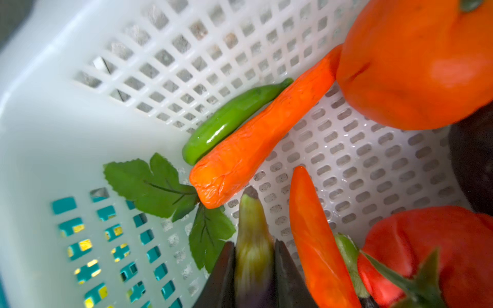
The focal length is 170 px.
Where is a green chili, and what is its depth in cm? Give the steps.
Pixel: (231, 117)
Edge pixels: (182, 156), (271, 84)
Size in pixels = sqrt((271 - 182)**2 + (156 - 84)**2) = 114 px
Actual size ~ 8.6 cm
Distance from the camera = focal length * actual size / size in pixels = 170 * 8.6 / 114 = 12.8 cm
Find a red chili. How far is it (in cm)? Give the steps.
Pixel: (314, 240)
Edge pixels: (297, 249), (333, 235)
Size in pixels = sqrt((333 - 297)**2 + (249 - 235)**2) = 39 px
Actual size ~ 2.4 cm
Distance from the camera = focal length * actual size / size in pixels = 170 * 2.4 / 39 = 10.5 cm
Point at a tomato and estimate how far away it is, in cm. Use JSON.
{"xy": [443, 252], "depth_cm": 7.0}
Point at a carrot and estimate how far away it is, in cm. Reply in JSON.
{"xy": [264, 133], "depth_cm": 11.5}
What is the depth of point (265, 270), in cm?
7.0
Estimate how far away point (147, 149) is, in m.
0.12
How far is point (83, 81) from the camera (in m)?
0.08
